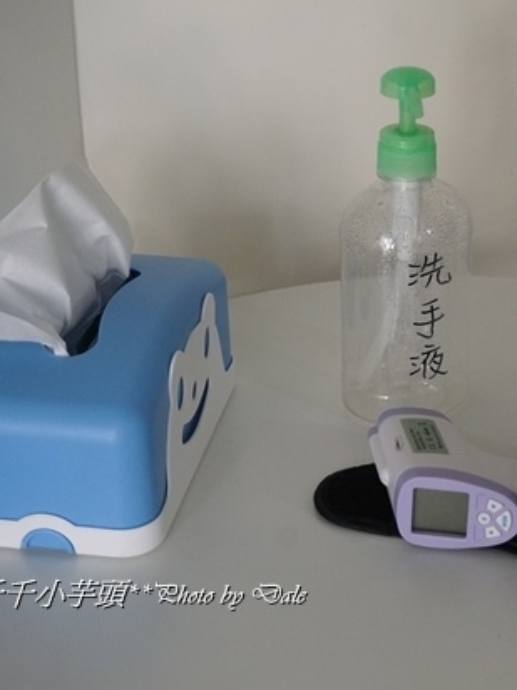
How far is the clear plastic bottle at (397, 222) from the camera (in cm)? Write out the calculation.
Edges: (406, 66), (406, 407)
Physical span ~ 21.5 cm
Span in the image = 407 - 66 = 341 px
Focal length ~ 1640 px
Distance = focal length * physical span / span in the image = 1640 * 21.5 / 341 = 103.4 cm
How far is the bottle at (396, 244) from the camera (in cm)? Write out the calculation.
Edges: (403, 66), (403, 407)
Physical span ~ 21.4 cm
Span in the image = 407 - 66 = 341 px
Distance = focal length * physical span / span in the image = 1640 * 21.4 / 341 = 102.9 cm
